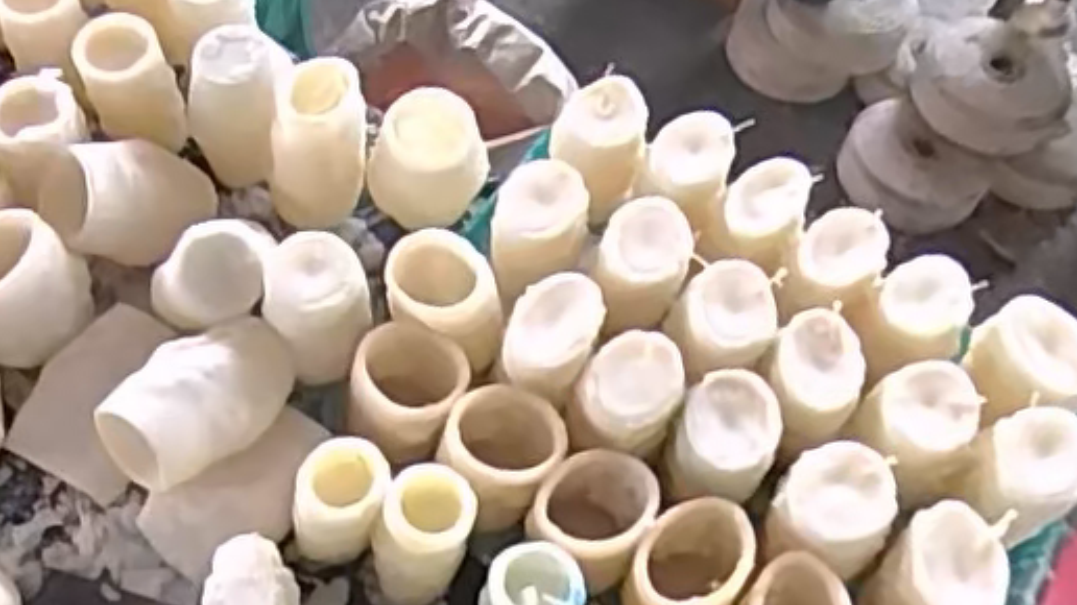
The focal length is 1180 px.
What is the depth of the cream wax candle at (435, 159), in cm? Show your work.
Edge pixels: (428, 87), (428, 229)
Physical size ≈ 9.9 cm
Size in pixels = 229 − 87 = 142 px
Distance = focal length × physical size ÷ size in pixels = 1180 × 9.9 ÷ 142 = 82.3 cm
